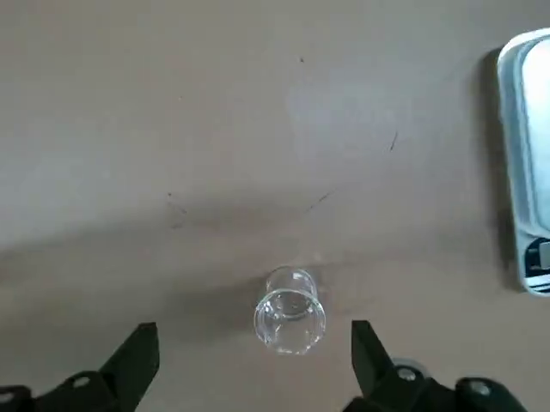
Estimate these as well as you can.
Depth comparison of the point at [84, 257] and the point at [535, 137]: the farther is the point at [84, 257].
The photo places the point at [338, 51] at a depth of 0.265 m.
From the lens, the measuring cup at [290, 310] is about 0.292 m away.
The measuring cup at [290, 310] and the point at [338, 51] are 0.221 m apart.
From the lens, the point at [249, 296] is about 0.294 m away.
